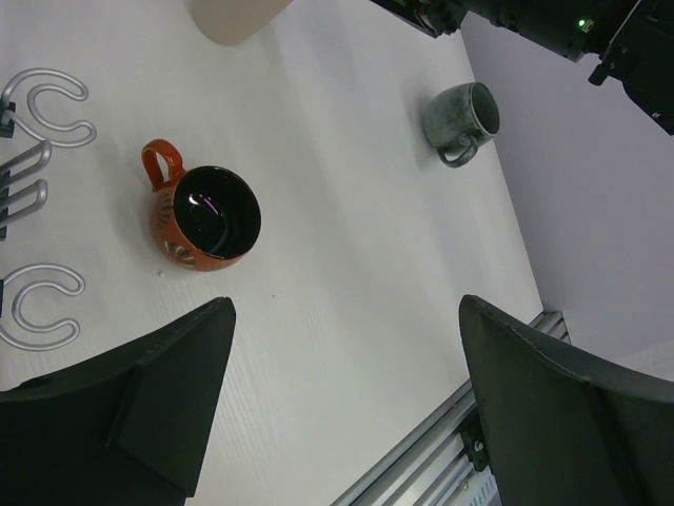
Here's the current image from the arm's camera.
> How much distance separates the camera from the small mug at x=461, y=118? Reply in plain English.
From the lens, the small mug at x=461, y=118 is about 0.556 m away.
> depth from camera for the orange mug at x=204, y=215
Reply in plain English.
The orange mug at x=204, y=215 is at a depth of 0.350 m.
> From this photo, how wide is the small mug at x=461, y=118? Reply in plain English.
To grasp the small mug at x=461, y=118, the gripper must open about 0.110 m.
